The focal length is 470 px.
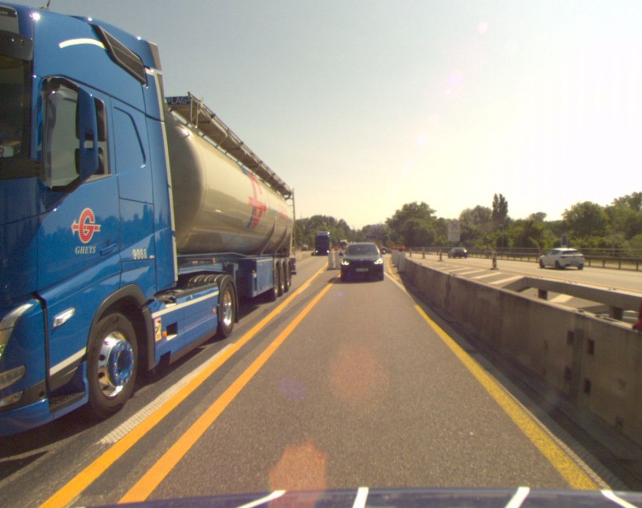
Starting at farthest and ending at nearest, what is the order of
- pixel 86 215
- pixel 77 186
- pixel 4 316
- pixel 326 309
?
pixel 326 309 → pixel 86 215 → pixel 77 186 → pixel 4 316

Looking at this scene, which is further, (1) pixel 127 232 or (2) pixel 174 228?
(2) pixel 174 228

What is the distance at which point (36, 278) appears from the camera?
363 cm

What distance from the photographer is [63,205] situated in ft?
13.0

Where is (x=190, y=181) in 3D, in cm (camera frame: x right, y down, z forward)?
(-183, -104, 702)

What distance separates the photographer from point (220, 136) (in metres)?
8.80

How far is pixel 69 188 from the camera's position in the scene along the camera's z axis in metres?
3.88

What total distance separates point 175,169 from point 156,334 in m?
2.58

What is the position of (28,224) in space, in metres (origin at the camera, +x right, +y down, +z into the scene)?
(-2.04, -0.21, 3.57)

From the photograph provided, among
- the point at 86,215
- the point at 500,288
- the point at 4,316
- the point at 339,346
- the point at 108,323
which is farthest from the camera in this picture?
the point at 500,288

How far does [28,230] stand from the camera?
11.7 feet

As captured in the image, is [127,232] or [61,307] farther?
[127,232]

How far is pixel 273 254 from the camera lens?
1638 centimetres

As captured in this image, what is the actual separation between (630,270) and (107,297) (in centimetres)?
3197

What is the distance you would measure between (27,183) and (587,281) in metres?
24.2

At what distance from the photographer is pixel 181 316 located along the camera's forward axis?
6.25m

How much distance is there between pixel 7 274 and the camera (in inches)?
136

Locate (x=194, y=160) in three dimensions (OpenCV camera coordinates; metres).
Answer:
(-1.80, -1.35, 7.10)

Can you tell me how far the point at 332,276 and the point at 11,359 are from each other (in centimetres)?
2220

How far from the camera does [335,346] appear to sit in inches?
311

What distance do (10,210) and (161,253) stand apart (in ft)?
7.05

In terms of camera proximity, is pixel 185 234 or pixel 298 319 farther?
pixel 298 319

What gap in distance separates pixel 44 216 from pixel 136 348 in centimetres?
209
